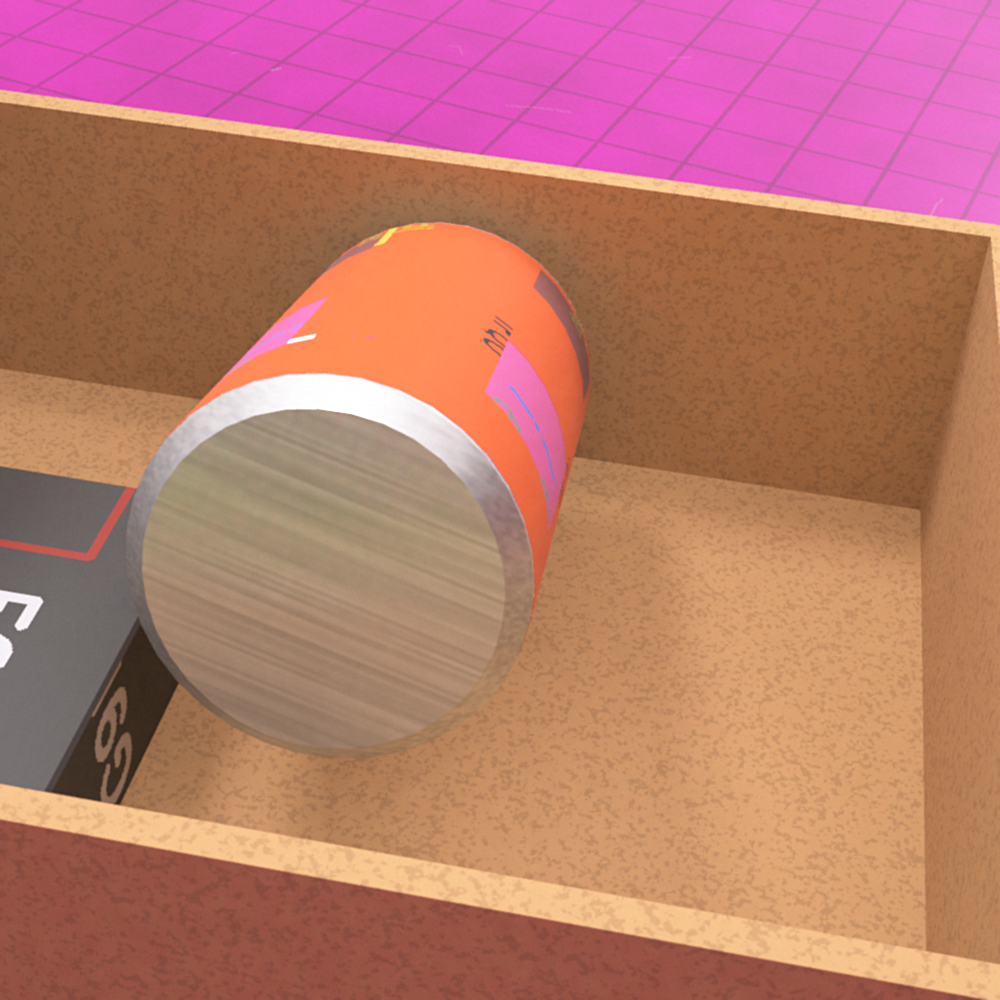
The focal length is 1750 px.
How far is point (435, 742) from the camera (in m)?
0.339
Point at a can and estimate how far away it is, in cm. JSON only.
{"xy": [368, 498], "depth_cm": 26.8}
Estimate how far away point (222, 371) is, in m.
0.419
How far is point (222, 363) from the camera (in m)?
0.417
